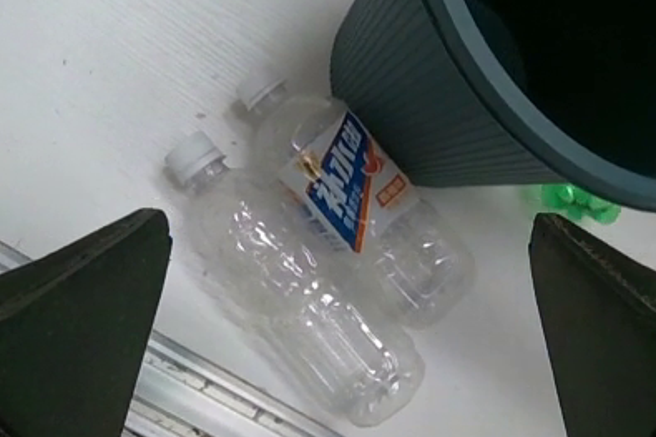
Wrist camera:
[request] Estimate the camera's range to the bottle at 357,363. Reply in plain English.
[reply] The bottle at 357,363 lies at roughly 15.7 in from the camera.
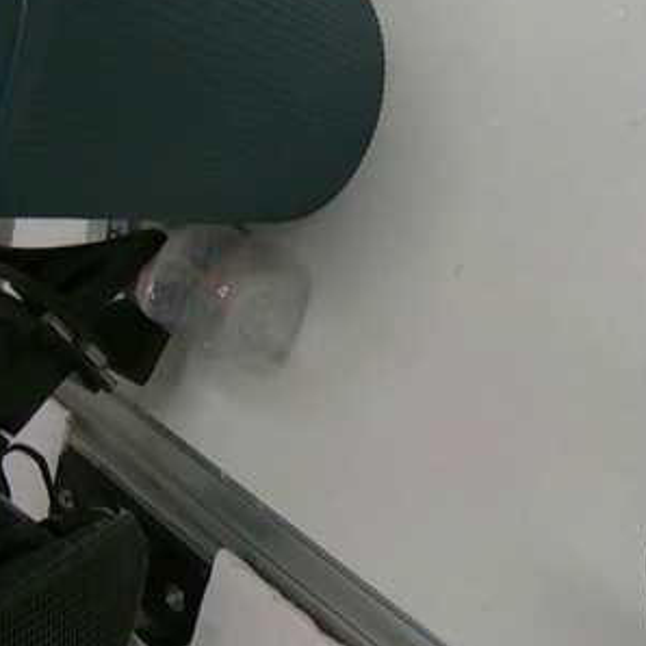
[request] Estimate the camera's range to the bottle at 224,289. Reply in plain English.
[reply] The bottle at 224,289 lies at roughly 20.5 in from the camera.
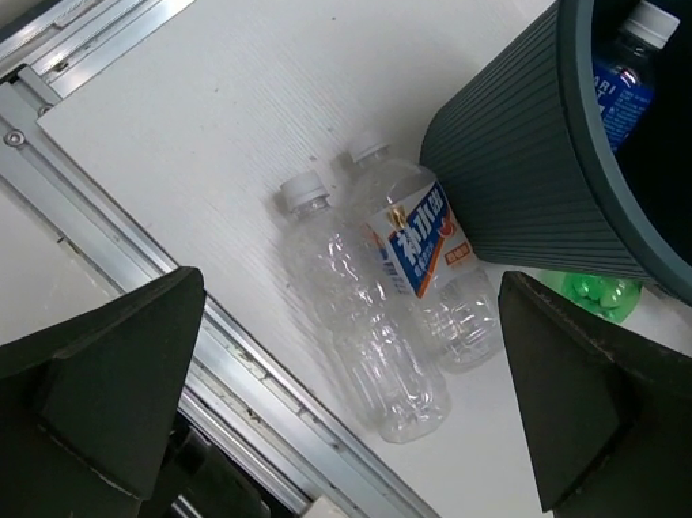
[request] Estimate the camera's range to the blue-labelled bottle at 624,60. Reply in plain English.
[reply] The blue-labelled bottle at 624,60 lies at roughly 14.1 in from the camera.
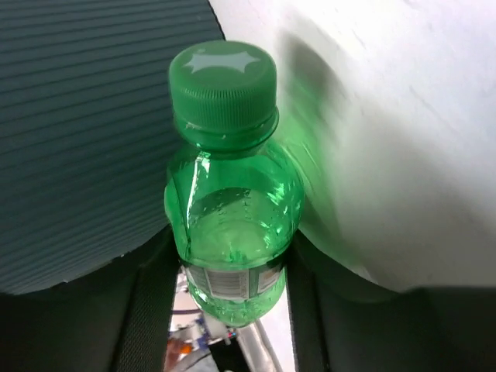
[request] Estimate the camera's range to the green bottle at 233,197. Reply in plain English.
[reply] The green bottle at 233,197 lies at roughly 4.0 in from the camera.
